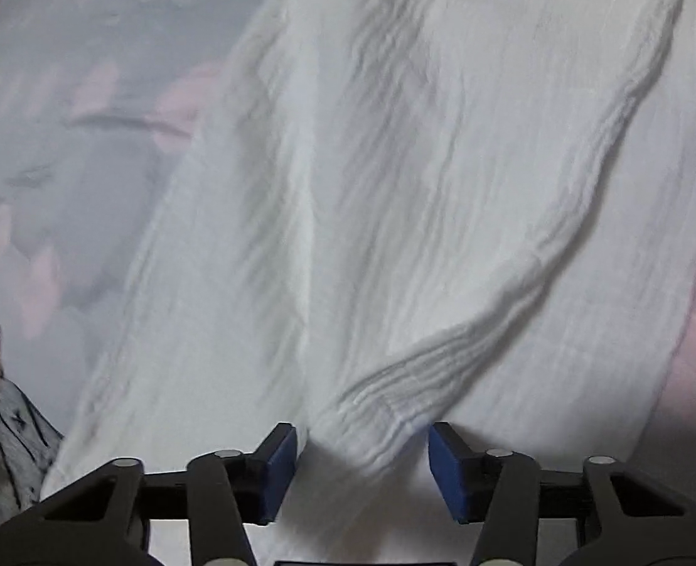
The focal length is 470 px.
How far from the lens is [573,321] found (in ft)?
0.499

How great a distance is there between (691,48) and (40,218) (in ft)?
1.489

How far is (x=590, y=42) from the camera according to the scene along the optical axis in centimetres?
17.1

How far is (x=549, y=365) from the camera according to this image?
15.0 centimetres

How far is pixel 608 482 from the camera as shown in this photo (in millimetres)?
79

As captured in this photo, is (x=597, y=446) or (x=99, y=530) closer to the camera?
(x=99, y=530)

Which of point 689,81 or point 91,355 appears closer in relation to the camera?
point 689,81

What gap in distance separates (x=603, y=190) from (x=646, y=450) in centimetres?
9.8

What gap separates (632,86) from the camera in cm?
15.8

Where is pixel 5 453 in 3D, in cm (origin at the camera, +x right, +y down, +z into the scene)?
(-24.6, 11.3, 25.2)

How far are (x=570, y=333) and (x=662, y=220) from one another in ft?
0.192

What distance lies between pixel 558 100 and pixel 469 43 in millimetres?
49

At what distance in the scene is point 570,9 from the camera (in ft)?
0.587

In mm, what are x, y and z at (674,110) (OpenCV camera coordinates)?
(134, -76, 152)

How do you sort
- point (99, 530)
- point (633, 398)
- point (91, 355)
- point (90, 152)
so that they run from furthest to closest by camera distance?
point (90, 152) > point (91, 355) > point (633, 398) > point (99, 530)

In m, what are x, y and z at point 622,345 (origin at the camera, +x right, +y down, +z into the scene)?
(0.097, 0.020, 0.145)

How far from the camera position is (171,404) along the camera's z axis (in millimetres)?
201

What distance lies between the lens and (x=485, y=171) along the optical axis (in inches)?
6.77

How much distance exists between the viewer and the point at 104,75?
0.349 m

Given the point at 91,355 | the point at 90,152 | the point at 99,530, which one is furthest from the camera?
the point at 90,152

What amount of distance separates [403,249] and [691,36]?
0.575 feet

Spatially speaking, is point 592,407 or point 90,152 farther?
point 90,152

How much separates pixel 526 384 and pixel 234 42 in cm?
27.1
